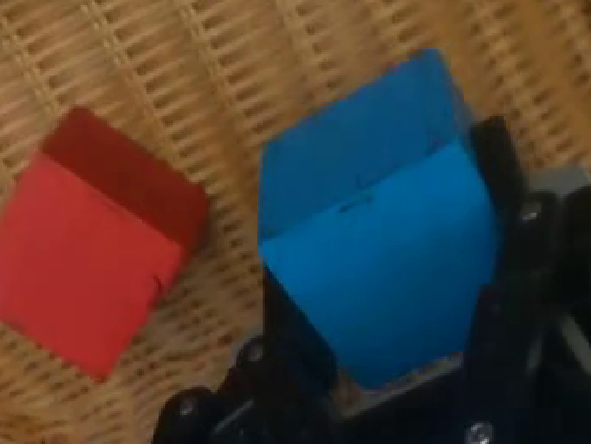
- Determine the physical width of the red block. No need to be exact. Tell me briefly.
- For the red block, the width is 5 centimeters.
- Work out how far the red block is from the camera's viewpoint. No need to be exact. Tell me briefly.
- The distance between the lens and the red block is 28 centimeters.
